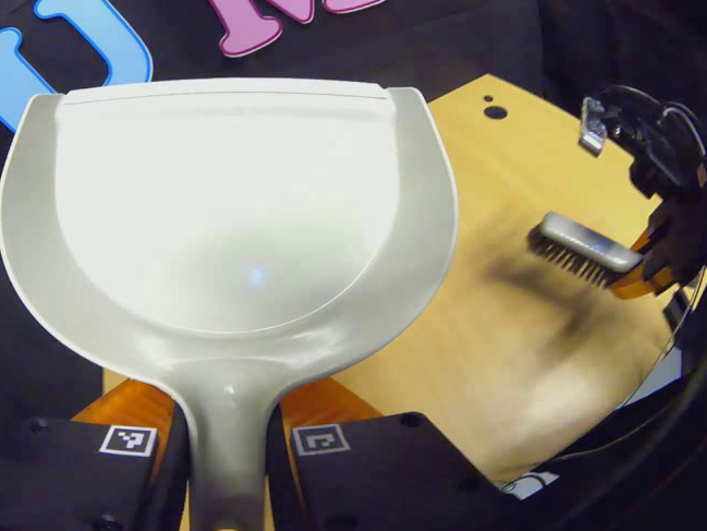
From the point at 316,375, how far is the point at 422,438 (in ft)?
0.160

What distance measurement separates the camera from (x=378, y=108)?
6.49 inches

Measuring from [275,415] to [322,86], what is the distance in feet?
0.533

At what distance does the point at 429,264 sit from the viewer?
14.6cm

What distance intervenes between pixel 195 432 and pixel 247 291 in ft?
0.244

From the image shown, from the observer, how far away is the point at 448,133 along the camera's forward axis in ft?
1.517

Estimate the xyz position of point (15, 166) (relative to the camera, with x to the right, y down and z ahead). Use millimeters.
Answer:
(-140, -46, 90)

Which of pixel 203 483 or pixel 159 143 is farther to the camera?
pixel 159 143

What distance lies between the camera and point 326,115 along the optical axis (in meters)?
0.157

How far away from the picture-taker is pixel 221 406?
9.8 centimetres

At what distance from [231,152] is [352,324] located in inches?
4.02

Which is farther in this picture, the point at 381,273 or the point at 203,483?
the point at 381,273

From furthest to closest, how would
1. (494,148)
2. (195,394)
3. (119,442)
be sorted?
1. (494,148)
2. (195,394)
3. (119,442)

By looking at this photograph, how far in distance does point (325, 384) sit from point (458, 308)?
0.238 meters

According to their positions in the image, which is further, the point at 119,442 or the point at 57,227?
the point at 57,227

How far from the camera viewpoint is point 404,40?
15.04 inches

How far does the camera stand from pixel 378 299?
150 millimetres

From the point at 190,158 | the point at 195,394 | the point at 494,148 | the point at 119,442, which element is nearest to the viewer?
the point at 119,442

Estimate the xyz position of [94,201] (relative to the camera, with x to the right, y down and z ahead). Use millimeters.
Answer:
(-115, -32, 123)

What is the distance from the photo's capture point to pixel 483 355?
295mm

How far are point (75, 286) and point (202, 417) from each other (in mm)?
84

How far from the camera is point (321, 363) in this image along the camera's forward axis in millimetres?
122

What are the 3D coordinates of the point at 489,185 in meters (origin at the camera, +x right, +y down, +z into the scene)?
(0.174, -0.099, 0.398)
